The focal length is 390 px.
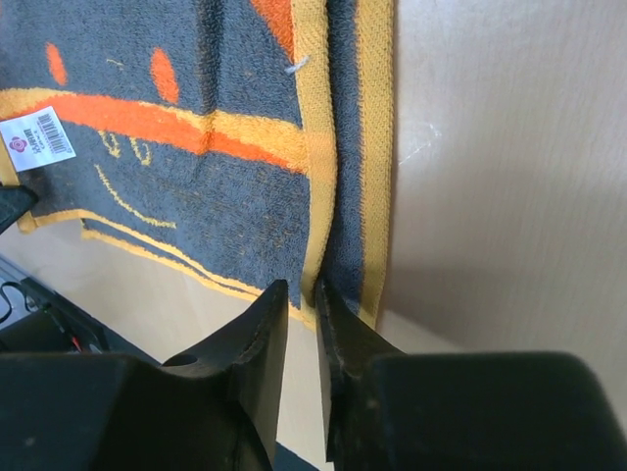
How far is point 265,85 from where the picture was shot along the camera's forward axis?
12.3 centimetres

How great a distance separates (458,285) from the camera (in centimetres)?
12.2

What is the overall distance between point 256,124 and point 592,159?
98 mm

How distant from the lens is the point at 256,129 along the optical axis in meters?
0.136

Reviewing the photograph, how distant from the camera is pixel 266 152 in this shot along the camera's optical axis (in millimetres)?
138

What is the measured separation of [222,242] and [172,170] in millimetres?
41

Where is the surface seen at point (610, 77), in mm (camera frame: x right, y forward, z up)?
(60, 78, 33)

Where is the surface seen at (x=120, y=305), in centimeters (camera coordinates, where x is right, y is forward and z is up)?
(-17.0, 33.5, -5.8)

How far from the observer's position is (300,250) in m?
0.151

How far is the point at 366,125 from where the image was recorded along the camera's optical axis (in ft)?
0.371

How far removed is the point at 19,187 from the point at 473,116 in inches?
10.83

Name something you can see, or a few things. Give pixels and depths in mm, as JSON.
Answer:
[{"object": "towel", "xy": [177, 147], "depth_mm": 167}]

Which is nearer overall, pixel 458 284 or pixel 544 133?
pixel 544 133

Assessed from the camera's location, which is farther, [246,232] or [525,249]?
[246,232]

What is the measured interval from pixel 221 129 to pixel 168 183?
0.178 ft

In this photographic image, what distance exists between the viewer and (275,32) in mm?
111

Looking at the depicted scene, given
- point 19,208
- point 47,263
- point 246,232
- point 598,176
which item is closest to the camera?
point 598,176

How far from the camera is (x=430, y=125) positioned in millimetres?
104
